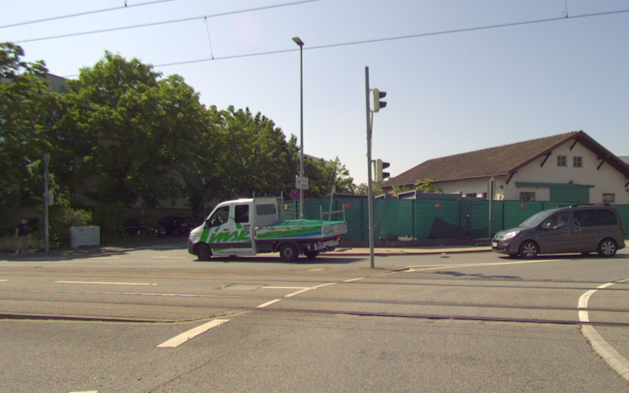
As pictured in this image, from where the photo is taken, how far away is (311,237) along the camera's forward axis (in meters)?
16.5

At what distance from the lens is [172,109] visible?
3171 centimetres

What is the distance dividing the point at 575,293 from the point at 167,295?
7921 millimetres

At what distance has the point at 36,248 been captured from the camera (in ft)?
84.4

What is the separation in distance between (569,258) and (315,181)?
41.3 m

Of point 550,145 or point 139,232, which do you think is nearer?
point 139,232

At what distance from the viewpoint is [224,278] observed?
41.1 feet

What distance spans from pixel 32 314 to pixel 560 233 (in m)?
14.9

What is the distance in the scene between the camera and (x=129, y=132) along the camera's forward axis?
29.9 meters

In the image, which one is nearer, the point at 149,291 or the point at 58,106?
the point at 149,291

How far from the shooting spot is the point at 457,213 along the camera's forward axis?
72.5 feet

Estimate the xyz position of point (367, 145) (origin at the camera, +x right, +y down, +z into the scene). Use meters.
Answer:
(1.49, -1.36, 13.20)

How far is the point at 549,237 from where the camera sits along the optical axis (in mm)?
15579

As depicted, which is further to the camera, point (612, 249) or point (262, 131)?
point (262, 131)

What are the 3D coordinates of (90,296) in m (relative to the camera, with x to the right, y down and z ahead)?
(-4.42, 1.95, 10.08)

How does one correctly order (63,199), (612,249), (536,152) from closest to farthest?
(612,249), (63,199), (536,152)

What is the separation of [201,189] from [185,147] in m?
6.61

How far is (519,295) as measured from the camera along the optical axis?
8.28m

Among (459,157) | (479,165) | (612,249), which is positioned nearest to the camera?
(612,249)

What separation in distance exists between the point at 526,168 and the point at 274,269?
25397mm

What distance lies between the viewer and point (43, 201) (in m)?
29.4

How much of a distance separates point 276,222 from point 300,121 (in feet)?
19.3

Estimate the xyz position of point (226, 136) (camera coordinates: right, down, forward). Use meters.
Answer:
(-6.38, -4.31, 36.64)
